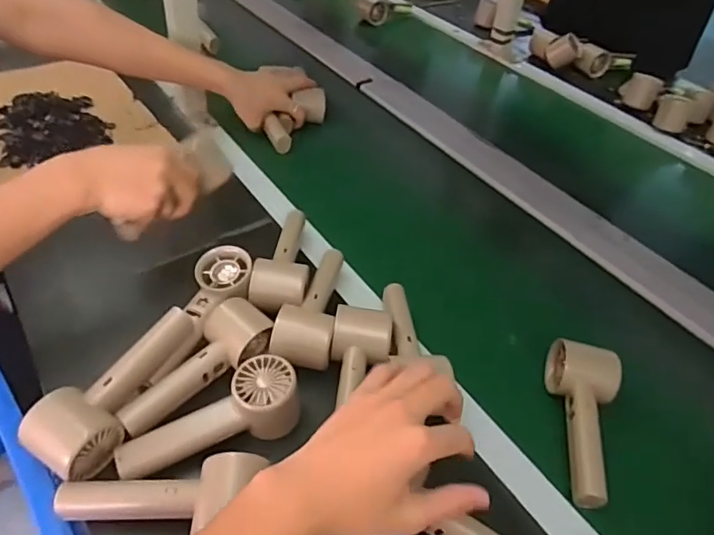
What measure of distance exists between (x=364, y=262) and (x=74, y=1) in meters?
0.51

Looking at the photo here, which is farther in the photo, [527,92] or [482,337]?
[527,92]

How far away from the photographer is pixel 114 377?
0.44m

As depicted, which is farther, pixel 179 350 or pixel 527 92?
pixel 527 92

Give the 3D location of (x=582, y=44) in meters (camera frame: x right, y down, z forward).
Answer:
(0.478, -0.473, 1.092)

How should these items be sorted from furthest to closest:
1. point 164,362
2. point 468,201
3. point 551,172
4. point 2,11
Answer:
point 551,172
point 468,201
point 2,11
point 164,362

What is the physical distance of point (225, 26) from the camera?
1118 mm

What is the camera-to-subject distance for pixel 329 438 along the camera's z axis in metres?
0.34

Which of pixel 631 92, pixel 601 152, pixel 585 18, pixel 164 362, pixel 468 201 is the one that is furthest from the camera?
pixel 585 18

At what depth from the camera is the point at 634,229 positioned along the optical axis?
112.2 cm

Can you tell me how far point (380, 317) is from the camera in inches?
19.95

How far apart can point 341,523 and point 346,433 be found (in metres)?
0.05

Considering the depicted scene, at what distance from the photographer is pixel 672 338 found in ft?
2.04

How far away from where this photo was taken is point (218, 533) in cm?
31.3

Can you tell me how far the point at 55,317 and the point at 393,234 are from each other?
46.0 cm

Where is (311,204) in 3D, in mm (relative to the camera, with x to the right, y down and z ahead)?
(-72, -98, 805)

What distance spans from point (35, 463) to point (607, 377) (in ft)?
1.68

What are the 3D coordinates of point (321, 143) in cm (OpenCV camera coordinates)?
(-5.8, -20.6, 85.4)

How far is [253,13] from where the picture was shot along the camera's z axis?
43.71 inches

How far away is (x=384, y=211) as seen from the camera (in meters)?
0.81

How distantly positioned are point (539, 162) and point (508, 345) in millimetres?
727

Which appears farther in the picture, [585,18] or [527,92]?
[585,18]

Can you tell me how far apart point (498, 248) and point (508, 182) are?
180 mm
